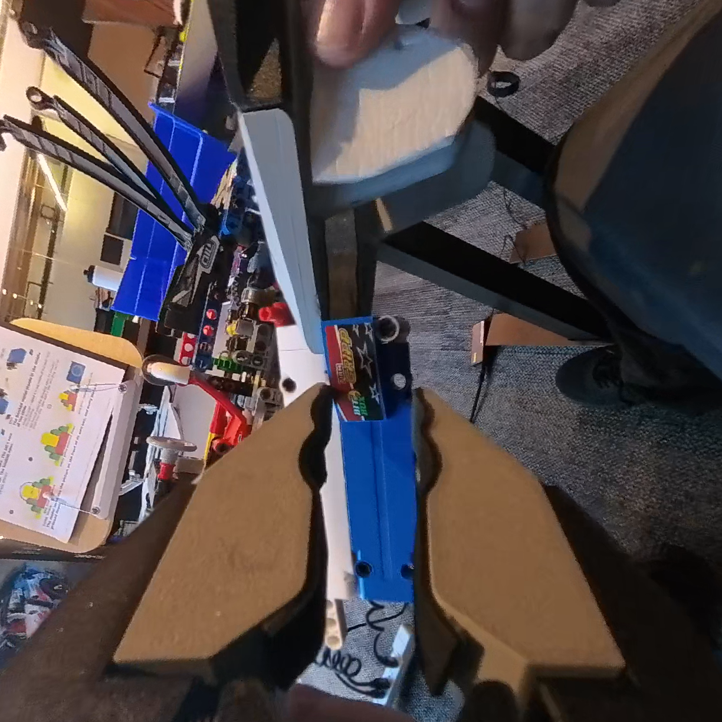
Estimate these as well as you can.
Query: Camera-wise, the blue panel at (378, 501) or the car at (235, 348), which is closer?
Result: It looks like the blue panel is nearer.
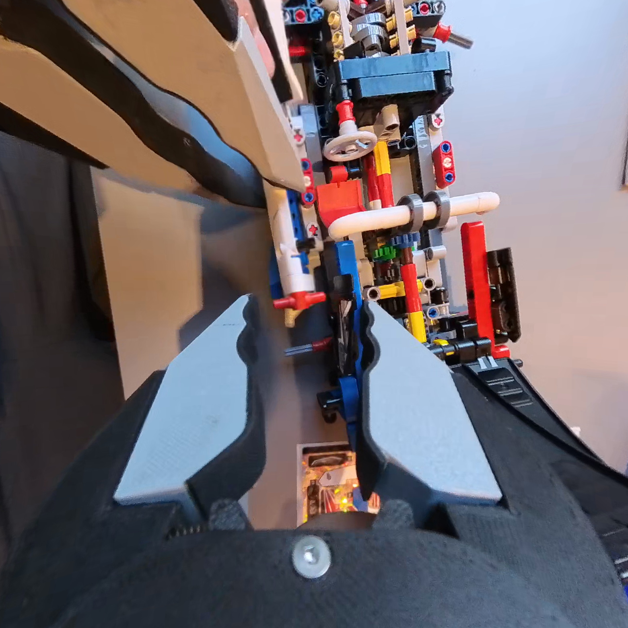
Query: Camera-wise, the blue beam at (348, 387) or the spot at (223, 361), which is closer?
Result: It looks like the spot at (223, 361) is nearer.
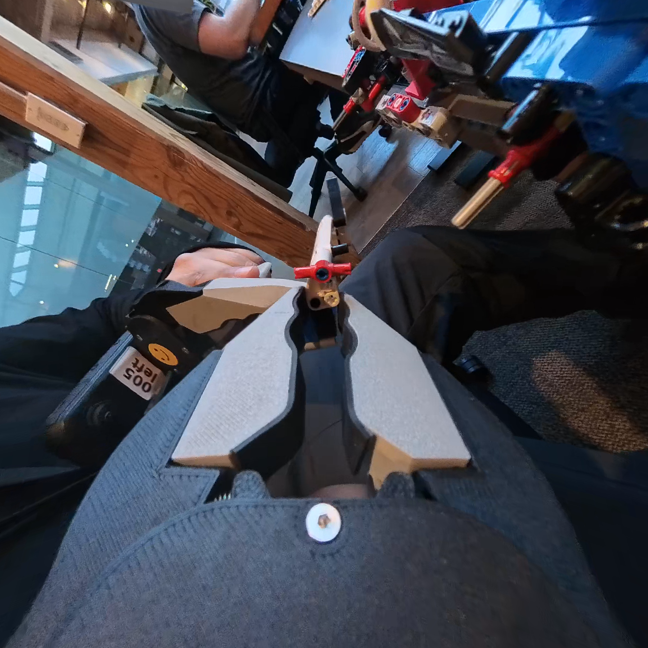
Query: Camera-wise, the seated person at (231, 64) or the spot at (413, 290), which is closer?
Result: It looks like the spot at (413, 290) is nearer.
